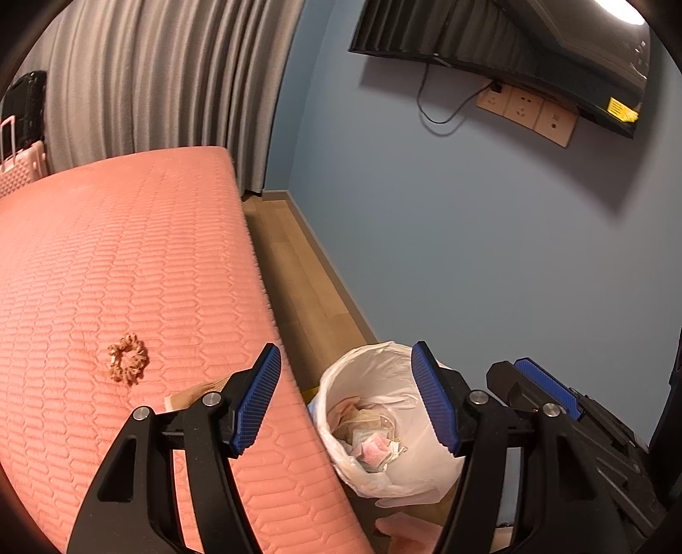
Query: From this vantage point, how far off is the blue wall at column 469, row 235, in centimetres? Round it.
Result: 60cm
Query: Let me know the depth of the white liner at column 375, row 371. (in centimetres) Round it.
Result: 45cm
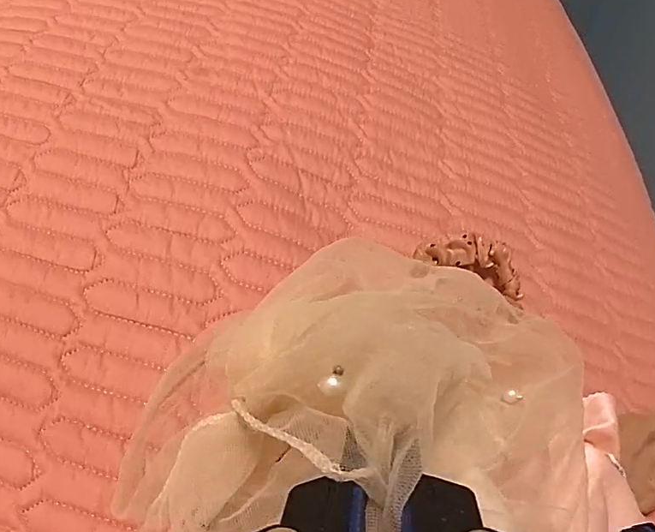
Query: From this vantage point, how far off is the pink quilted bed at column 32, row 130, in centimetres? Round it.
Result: 28cm
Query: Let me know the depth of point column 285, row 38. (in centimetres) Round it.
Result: 40cm
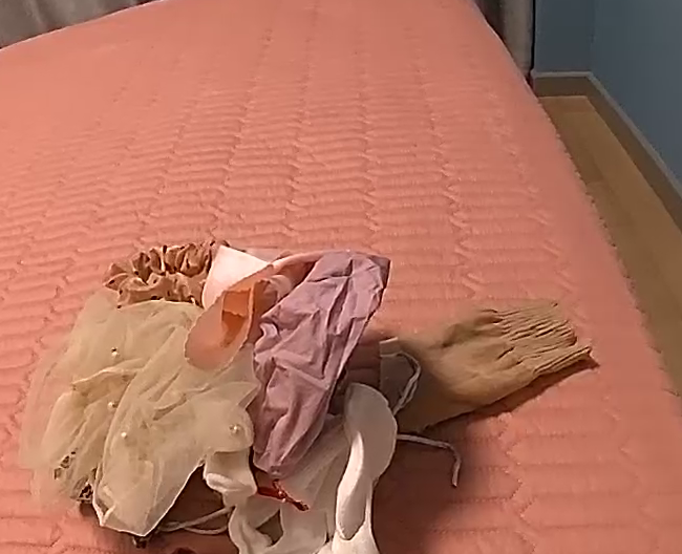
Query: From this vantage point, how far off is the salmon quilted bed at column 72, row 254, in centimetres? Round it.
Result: 51cm
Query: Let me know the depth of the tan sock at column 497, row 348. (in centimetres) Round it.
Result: 33cm
